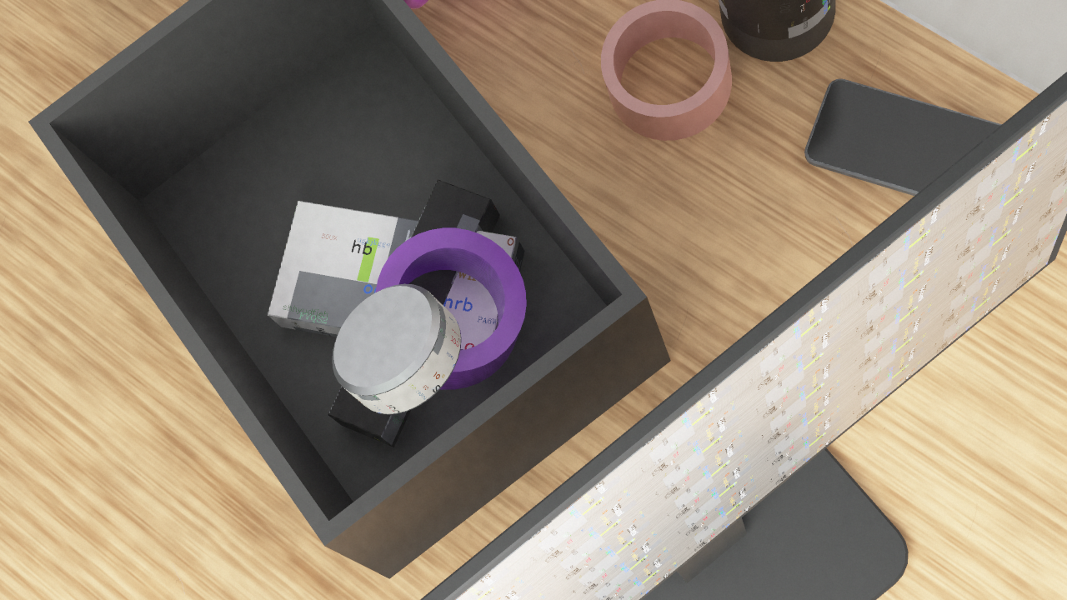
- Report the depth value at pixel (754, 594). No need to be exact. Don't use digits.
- four feet
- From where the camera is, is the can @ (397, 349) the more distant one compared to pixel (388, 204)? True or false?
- false
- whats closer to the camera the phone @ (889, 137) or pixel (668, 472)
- pixel (668, 472)
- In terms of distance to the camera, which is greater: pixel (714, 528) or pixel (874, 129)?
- pixel (874, 129)
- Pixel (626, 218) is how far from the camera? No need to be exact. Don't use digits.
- four feet
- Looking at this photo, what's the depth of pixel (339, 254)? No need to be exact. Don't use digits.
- four feet
